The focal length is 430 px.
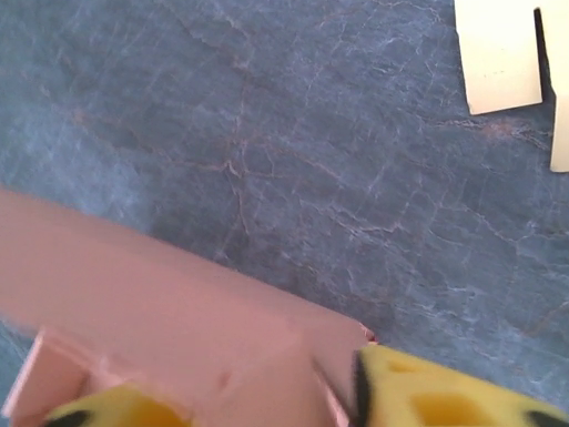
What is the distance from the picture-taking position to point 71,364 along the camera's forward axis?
0.22m

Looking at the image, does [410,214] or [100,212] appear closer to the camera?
[410,214]

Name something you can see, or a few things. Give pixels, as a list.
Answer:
- box (168, 295)

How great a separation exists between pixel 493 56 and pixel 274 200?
0.14m

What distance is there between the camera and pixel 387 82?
24.2 cm

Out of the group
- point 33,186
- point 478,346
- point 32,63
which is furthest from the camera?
point 32,63

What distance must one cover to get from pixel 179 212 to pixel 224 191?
3.1 cm

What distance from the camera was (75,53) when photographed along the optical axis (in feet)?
1.05

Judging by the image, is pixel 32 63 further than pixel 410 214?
Yes

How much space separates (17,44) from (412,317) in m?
0.35

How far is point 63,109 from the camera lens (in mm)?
312

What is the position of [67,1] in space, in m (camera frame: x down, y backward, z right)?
(-0.164, -0.337, -0.168)

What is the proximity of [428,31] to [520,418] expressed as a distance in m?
0.23

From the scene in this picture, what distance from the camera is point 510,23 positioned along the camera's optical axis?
0.20 m

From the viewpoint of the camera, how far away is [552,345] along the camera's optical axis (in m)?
0.19

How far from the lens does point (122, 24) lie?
314mm

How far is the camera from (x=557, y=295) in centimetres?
19.4

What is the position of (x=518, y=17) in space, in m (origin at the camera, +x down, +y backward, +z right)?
(-0.096, -0.203, 0.115)
